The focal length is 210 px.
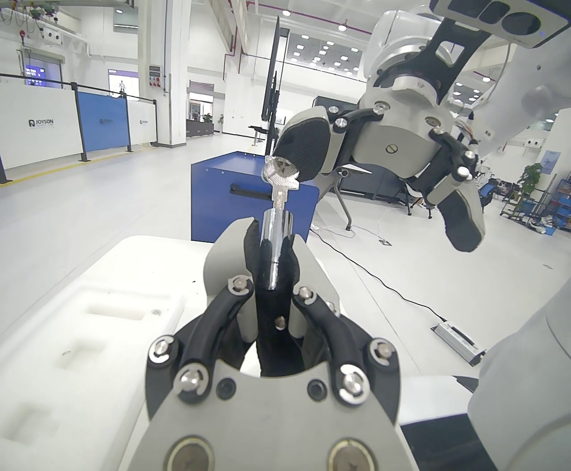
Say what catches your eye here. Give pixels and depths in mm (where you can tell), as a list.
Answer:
- silver metal key [279,175]
- chrome lock cylinder [275,241]: 124 mm

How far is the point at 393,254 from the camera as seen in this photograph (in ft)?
7.51

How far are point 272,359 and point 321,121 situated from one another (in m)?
0.15

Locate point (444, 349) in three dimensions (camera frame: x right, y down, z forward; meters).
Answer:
(1.032, 0.663, 1.225)

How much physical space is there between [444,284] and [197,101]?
768.1cm

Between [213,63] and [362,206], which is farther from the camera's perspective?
[213,63]

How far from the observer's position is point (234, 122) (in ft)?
22.65

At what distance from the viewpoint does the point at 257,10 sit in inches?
202.75

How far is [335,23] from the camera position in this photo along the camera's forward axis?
201.24 inches

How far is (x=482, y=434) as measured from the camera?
0.867 ft

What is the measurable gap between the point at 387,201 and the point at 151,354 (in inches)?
198.65

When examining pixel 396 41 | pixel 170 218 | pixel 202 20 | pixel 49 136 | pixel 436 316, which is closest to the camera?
pixel 396 41

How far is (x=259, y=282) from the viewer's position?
113mm

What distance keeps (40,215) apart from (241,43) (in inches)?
273.66

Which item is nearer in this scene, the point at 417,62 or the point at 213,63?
the point at 417,62

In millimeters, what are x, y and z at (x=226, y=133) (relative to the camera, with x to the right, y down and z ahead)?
(-1574, -3545, 7102)

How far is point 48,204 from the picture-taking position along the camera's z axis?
1910mm

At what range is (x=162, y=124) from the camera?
209.90 inches
